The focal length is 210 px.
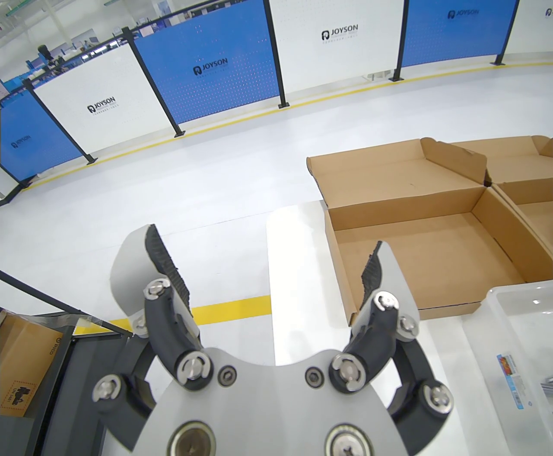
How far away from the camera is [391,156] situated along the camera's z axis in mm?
545

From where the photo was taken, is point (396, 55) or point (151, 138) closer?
point (396, 55)

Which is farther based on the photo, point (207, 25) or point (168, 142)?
point (168, 142)

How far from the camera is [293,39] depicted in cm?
201.6

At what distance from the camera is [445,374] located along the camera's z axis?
26.3 cm

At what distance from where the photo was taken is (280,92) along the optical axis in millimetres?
2369

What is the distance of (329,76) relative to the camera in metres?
2.298

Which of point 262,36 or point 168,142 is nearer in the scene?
point 262,36

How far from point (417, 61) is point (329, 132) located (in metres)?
1.600

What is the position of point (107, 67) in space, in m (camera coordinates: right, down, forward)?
(-1.713, -1.763, 2.039)

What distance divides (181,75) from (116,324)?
2.474 metres

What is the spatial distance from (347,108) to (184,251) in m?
2.133

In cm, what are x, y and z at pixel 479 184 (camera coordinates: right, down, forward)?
(42.5, -9.7, 38.6)

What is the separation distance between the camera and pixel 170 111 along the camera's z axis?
244.0 centimetres

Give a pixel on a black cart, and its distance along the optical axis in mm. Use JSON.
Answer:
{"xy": [87, 359], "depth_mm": 741}

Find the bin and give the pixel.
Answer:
(509, 310)

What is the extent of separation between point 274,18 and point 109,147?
2620mm

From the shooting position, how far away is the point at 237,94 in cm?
237.5

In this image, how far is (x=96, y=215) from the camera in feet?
6.192
